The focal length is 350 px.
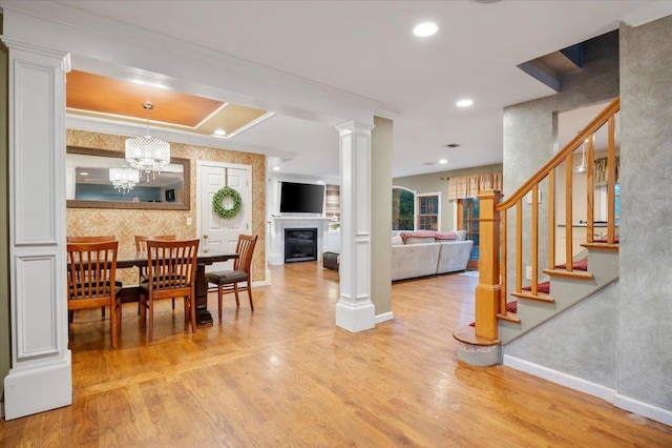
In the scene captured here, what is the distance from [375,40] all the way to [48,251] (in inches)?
96.1

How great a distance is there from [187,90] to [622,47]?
9.68 feet

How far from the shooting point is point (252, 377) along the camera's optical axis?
8.24 ft

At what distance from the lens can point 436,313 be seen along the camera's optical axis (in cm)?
421

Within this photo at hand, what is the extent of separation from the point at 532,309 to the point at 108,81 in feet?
13.6

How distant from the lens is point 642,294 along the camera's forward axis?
199cm

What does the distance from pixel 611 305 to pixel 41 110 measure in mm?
3612

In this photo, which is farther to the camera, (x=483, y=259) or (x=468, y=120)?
(x=468, y=120)

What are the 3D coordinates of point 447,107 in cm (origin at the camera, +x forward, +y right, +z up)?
(381, 122, 127)

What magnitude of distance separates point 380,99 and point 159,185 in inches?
139

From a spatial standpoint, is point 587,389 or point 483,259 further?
point 483,259

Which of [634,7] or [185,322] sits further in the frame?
[185,322]

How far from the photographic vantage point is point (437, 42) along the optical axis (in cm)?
242

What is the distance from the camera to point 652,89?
197 centimetres

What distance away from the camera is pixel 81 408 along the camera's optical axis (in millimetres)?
2084

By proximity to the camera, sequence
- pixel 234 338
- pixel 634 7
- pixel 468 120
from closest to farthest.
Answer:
pixel 634 7, pixel 234 338, pixel 468 120

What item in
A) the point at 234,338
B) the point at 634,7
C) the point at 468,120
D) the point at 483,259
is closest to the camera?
the point at 634,7

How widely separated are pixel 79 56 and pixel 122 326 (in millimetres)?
2745

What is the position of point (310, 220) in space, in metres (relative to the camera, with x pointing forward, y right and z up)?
(9.91, -0.73, 0.10)

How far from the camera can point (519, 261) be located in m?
2.62

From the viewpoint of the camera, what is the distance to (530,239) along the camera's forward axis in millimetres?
3568

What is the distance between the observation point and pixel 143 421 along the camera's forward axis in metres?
1.96

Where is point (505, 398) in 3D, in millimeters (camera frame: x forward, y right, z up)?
(2205, 1073, -1099)
